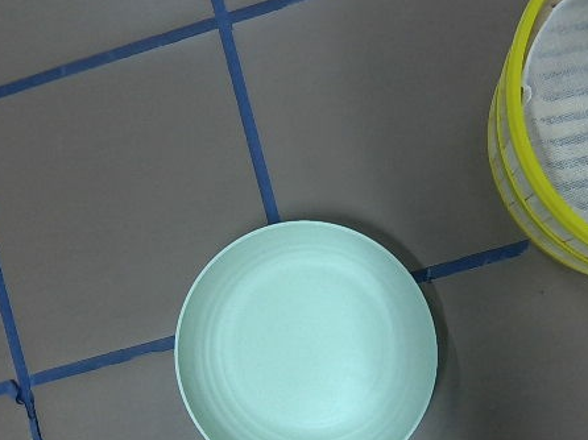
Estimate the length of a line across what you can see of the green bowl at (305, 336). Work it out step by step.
True size ≈ 20.0 cm
Edges: (176, 354), (437, 354)
Size in pixels = 437 − 176 = 261 px
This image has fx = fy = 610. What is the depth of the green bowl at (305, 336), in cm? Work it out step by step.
Distance = focal length × true size ÷ size in pixels = 610 × 20.0 ÷ 261 = 46.7 cm
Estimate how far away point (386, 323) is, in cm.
47.3
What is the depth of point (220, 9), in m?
0.50
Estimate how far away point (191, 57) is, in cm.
49.7
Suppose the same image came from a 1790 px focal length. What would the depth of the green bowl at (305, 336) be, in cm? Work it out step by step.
Distance = focal length × true size ÷ size in pixels = 1790 × 20.0 ÷ 261 = 137.2 cm
